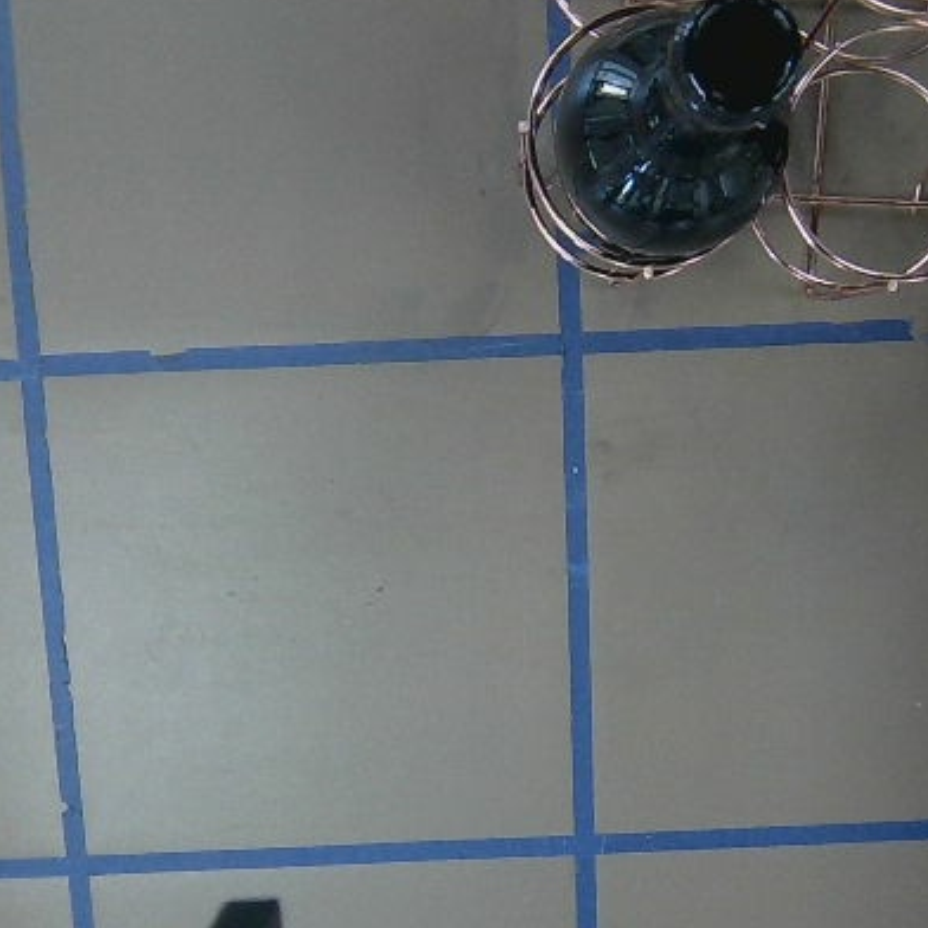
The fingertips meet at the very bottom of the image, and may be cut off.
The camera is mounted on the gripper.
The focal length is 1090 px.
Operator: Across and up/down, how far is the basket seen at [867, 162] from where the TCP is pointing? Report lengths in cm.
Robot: For the TCP to aim directly at the basket seen at [867, 162], the required in-plane correction is 13.6 cm to the right and 18.3 cm up.
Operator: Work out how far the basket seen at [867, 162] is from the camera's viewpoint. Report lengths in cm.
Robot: Seen from the camera, the basket seen at [867, 162] lies at a depth of 48.2 cm.
